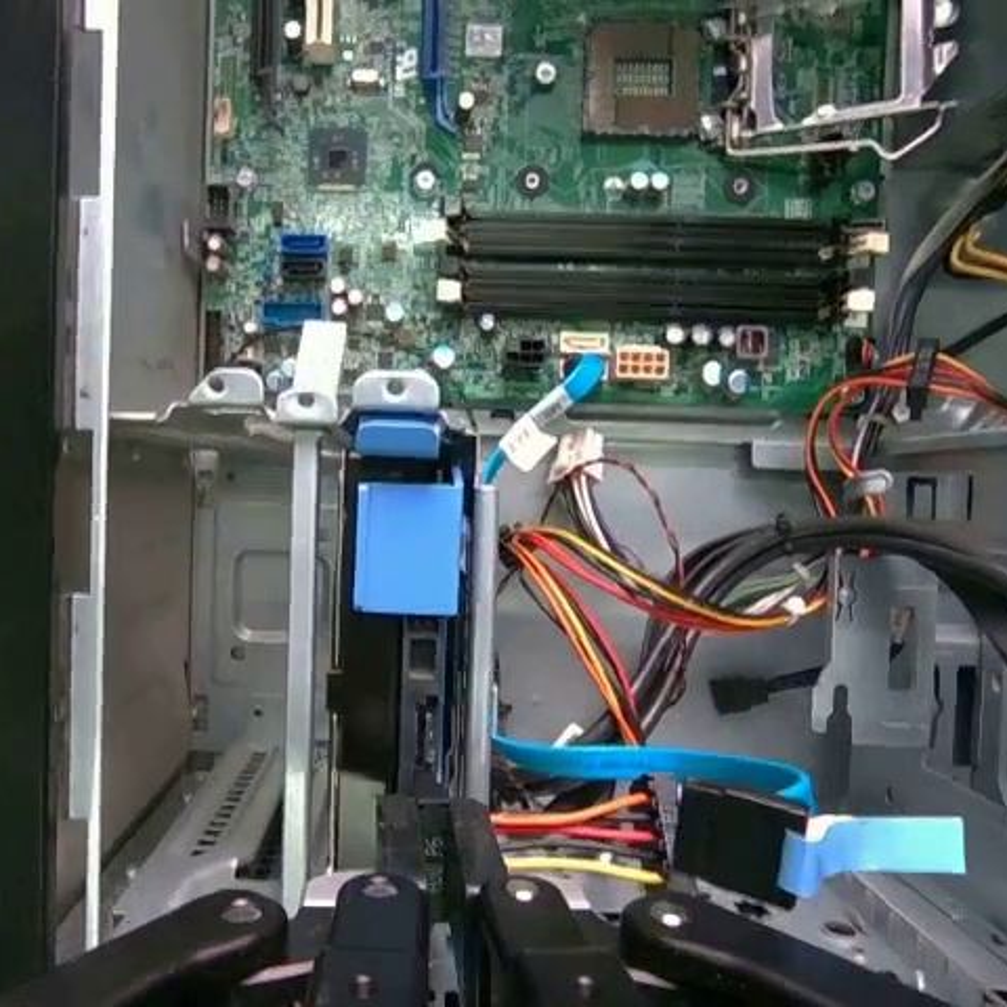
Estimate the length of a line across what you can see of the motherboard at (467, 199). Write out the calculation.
Real size ≈ 24.1 cm
Endpoints: (209, 194), (876, 207)
Size in pixels = √((876 − 209)² + (207 − 194)²) = 667 px
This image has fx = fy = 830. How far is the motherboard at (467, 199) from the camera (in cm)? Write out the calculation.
Depth = focal length × real size ÷ size in pixels = 830 × 24.1 ÷ 667 = 30.0 cm
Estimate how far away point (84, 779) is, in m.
0.163
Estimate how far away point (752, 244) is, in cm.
29.3
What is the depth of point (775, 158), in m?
0.297
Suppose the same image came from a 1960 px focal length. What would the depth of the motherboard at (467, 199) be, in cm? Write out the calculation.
Depth = focal length × real size ÷ size in pixels = 1960 × 24.1 ÷ 667 = 70.8 cm
